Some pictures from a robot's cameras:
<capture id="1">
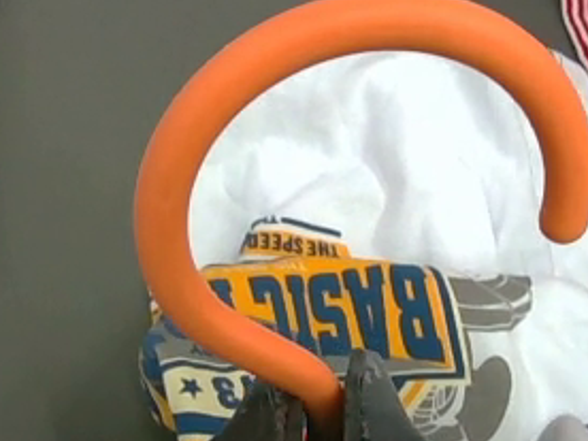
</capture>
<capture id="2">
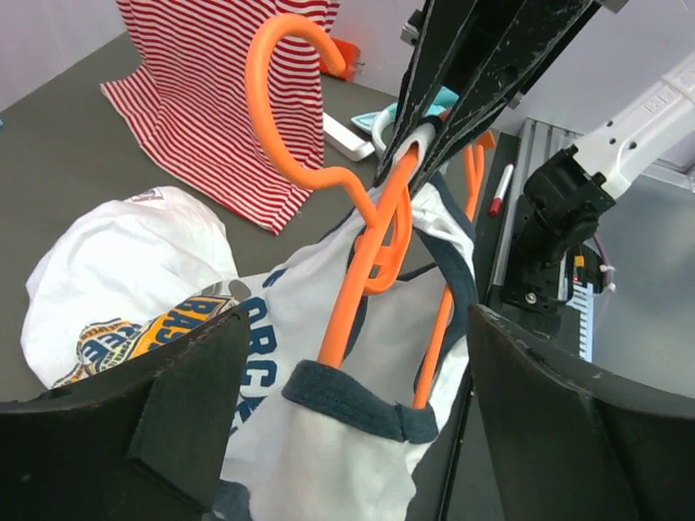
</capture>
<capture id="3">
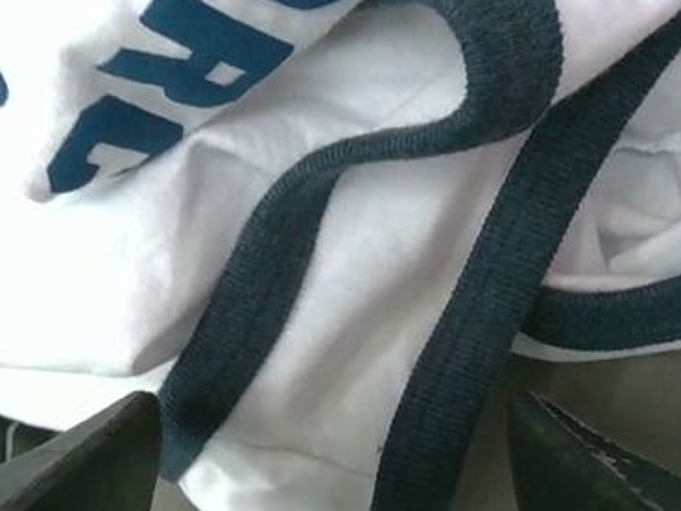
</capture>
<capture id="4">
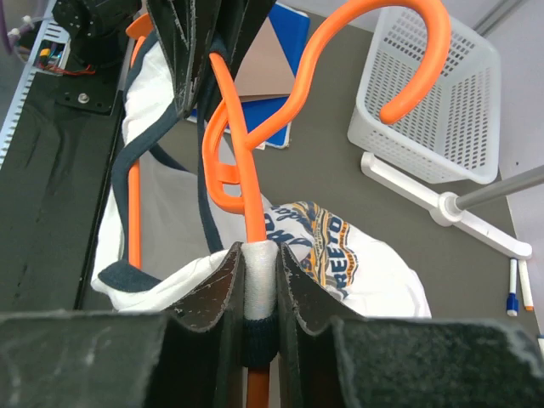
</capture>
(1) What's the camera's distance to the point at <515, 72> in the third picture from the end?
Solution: Roughly 7.3 inches.
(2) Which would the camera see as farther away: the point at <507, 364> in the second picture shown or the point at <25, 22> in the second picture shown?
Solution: The point at <25, 22> in the second picture shown sits farther back.
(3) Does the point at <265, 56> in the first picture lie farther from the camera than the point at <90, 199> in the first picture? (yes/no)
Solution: no
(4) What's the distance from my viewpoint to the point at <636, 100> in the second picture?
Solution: Around 16.8 inches.
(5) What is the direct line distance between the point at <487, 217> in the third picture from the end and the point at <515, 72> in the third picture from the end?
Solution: I get 17.8 inches.
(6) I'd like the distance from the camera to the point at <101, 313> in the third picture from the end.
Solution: Roughly 16.6 inches from the viewpoint.
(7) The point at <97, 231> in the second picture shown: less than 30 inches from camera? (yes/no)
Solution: yes
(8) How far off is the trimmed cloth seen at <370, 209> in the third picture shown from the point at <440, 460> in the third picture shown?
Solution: approx 2.0 inches
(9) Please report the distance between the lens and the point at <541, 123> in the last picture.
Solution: Its depth is about 25.0 inches.
